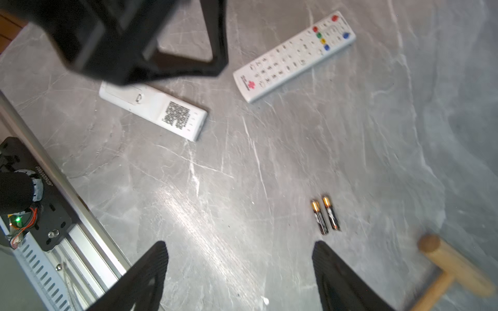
Tell me whether the keypad remote at pixel (294, 55) sits left of the fingers. Return a boolean.
Answer:
false
Please estimate how far the keypad remote at pixel (294, 55) lies ahead of the gripper tips along its pointing axis.
Answer:
~22.5cm
